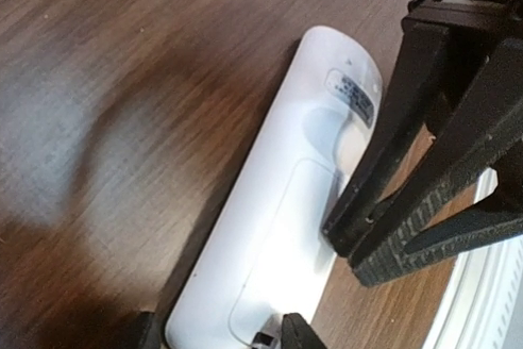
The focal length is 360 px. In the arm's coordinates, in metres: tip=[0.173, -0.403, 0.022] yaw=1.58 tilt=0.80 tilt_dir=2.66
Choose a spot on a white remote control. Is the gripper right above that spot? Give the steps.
White remote control: at (265, 263)
Spot straight below the gripper: (220, 329)
Offset right in the picture ≈ 0.012 m
Offset up in the picture ≈ 0.019 m
Picture right, in the arm's axes = (cos(yaw), sin(yaw)) = (cos(1.58), sin(1.58)) = (-0.009, 1.000)
Picture up, in the arm's axes = (-sin(yaw), cos(yaw)) = (-1.000, -0.009)
Move = offset right × picture right + offset up × picture up = 0.012 × (-0.009, 1.000) + 0.019 × (-1.000, -0.009) = (-0.019, 0.012) m
Goal = tip + move = (0.173, -0.403) + (-0.019, 0.012) = (0.154, -0.391) m
Length of the move = √((-0.019)² + 0.012²) = 0.022 m
Lined up (within 0.02 m)? 0.022 ≥ 0.02, so no
